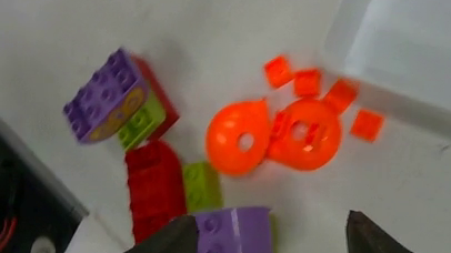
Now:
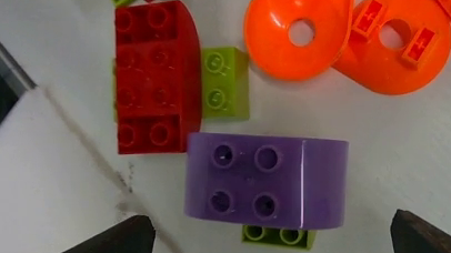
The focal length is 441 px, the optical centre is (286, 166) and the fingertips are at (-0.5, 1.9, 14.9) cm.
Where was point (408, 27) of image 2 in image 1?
[305, 124]
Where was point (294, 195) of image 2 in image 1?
[230, 244]
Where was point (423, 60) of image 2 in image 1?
[320, 143]
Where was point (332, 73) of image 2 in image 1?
[270, 164]
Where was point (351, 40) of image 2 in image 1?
[272, 140]
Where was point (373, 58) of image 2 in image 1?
[291, 148]
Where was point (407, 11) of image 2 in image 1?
[303, 114]
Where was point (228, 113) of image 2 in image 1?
[204, 204]
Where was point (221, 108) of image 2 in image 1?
[199, 202]
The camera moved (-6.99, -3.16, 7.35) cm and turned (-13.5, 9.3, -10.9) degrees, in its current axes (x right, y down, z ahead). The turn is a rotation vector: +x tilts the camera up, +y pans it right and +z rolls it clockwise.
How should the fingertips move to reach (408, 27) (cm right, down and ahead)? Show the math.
Match in image 1: (305, 124)
Lens distortion: small
With the camera's turn undone = (305, 124) rotated by (13.5, -9.3, 10.9) degrees = (251, 12)
Shift in x = 251 - 408 = -157 px
Pixels from centre = 251 - 286 = -35 px
Depth = (focal length · move right - pixels from centre · move ahead) / shift = (441 · (-6.99) - (-35) · 7.35) / (-157) = (-3082.59 - (-257.25)) / (-157) = -2825.34 / (-157) = 18.0 cm
Right of the camera = (x - centre x) · depth / focal length = (408 - 286) · 18.0 / 441 = 5.0 cm
Down from the camera = (y - centre y) · depth / focal length = (27 - 166) · 18.0 / 441 = -5.7 cm
Offset = (right, down, depth) - fingertips = (5.0, -5.7, 18.0) - (-0.5, 1.9, 14.9) = (5.5, -7.6, 3.1) cm
Is that point where the fingertips would close? no
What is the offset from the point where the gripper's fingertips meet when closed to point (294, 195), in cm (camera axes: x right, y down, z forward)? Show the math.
Match in image 1: (230, 244)
Lens distortion: small
With the camera's turn undone = (230, 244) rotated by (13.5, -9.3, 10.9) degrees = (152, 121)
Shift in x = 152 - 294 = -142 px
Pixels from centre = 152 - 286 = -134 px
Depth = (focal length · move right - pixels from centre · move ahead) / shift = (441 · (-6.99) - (-134) · 7.35) / (-142) = (-3082.59 - (-984.9)) / (-142) = -2097.69 / (-142) = 14.8 cm
Right of the camera = (x - centre x) · depth / focal length = (294 - 286) · 14.8 / 441 = 0.3 cm
Down from the camera = (y - centre y) · depth / focal length = (195 - 166) · 14.8 / 441 = 1.0 cm
Offset = (right, down, depth) - fingertips = (0.3, 1.0, 14.8) - (-0.5, 1.9, 14.9) = (0.8, -0.9, -0.1) cm
Is that point where the fingertips would close? maybe
